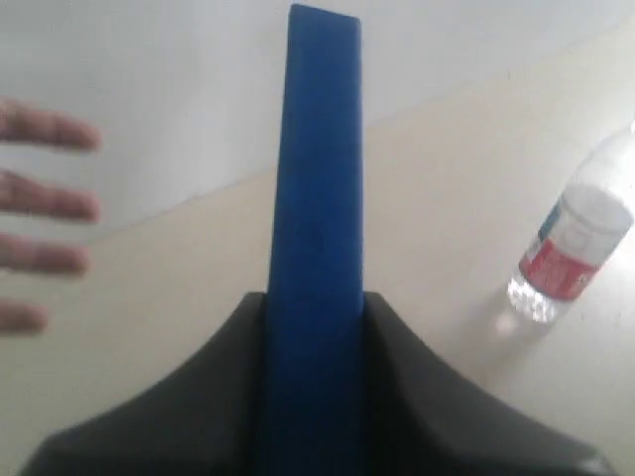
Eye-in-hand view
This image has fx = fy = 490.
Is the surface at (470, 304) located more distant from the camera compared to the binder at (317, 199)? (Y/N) Y
